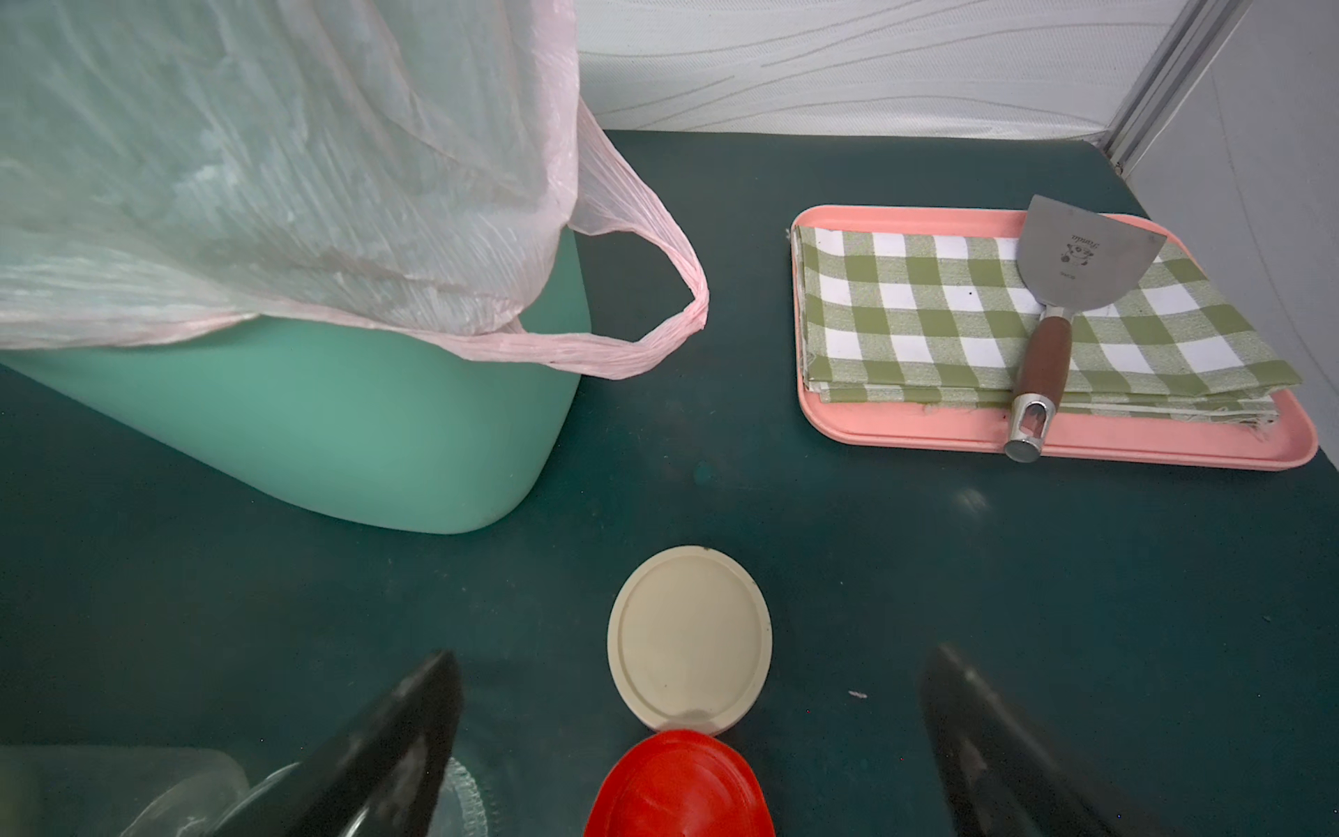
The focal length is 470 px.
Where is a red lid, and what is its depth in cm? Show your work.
Location: (681, 789)
Edges: (603, 783), (757, 783)
Apparent size = 757 − 603 = 154 px
True size ≈ 6.3 cm
Depth = focal length × true size / apparent size = 470 × 6.3 / 154 = 19.2 cm
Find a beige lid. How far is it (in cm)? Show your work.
Location: (690, 626)
Edges: (608, 633), (771, 644)
Apparent size = √((771 − 608)² + (644 − 633)²) = 163 px
True size ≈ 7.9 cm
Depth = focal length × true size / apparent size = 470 × 7.9 / 163 = 22.8 cm
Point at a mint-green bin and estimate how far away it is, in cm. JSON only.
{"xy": [379, 431], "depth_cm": 19.1}
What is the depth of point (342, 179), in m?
0.120
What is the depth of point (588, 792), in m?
0.212
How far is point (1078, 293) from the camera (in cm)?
34.8
